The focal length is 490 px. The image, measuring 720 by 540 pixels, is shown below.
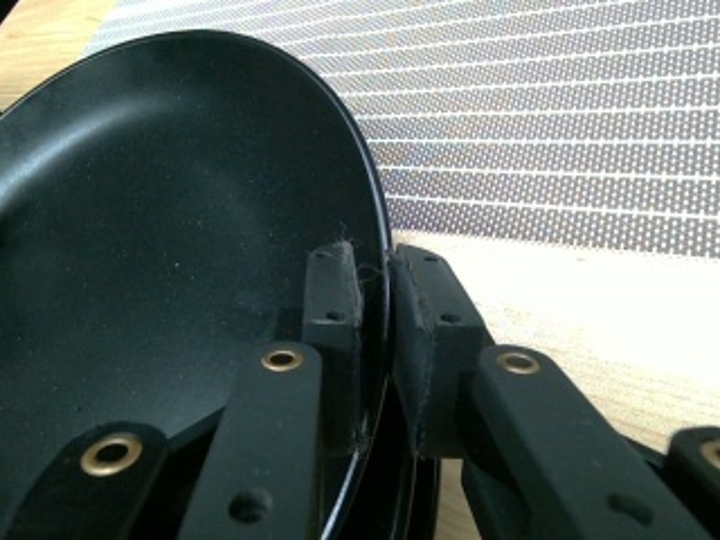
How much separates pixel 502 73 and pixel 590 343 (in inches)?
4.27

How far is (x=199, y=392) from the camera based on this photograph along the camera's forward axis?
141 millimetres

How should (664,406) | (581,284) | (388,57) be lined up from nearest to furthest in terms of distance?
(664,406)
(581,284)
(388,57)

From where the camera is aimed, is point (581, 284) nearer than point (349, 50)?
Yes

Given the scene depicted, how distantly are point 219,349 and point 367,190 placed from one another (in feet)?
0.23

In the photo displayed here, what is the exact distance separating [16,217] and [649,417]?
9.14 inches

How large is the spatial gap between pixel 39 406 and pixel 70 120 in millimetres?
113

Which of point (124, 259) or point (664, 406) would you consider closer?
point (664, 406)

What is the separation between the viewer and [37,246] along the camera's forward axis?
188 millimetres

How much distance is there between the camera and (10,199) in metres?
0.20

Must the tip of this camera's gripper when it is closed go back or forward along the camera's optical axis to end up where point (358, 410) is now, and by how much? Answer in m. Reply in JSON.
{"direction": "back", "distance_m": 0.031}

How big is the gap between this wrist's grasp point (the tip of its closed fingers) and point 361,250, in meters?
0.01

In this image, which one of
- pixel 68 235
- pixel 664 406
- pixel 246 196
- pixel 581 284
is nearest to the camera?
pixel 664 406

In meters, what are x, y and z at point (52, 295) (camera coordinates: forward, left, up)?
(0.179, 0.117, -0.010)

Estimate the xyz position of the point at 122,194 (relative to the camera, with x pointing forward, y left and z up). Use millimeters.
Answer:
(185, 93, 29)

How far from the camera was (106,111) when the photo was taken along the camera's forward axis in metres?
0.19

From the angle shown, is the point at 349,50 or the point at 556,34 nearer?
the point at 556,34

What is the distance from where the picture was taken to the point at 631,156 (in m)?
0.15

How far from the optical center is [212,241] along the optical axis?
0.17 m

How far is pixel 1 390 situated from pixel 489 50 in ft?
0.74

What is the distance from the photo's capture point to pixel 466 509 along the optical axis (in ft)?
0.37

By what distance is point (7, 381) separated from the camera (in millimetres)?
170

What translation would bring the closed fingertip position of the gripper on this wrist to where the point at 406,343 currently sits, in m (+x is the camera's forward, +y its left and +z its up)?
(-0.025, -0.006, -0.007)

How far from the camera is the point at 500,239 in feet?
0.52

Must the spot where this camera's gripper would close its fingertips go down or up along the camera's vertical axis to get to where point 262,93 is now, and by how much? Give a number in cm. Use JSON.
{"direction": "up", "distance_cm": 6.7}

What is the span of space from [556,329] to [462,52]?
122 mm

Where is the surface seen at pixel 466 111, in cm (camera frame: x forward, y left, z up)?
(18.6, -4.0, 6.0)
